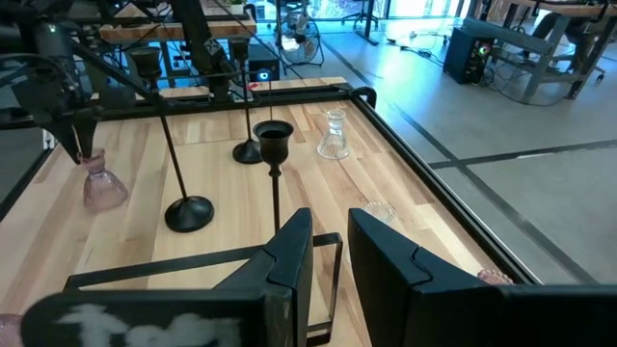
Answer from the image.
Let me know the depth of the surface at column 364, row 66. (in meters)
Depth: 3.918 m.
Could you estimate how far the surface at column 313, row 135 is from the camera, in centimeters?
74.7 cm from the camera.
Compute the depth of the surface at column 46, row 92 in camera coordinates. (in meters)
0.418 m or so.
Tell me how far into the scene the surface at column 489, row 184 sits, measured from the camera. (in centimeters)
207.8 cm or so.
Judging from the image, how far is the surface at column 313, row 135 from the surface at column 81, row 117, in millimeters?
452 mm or so.
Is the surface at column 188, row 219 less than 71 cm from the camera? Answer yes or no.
Yes
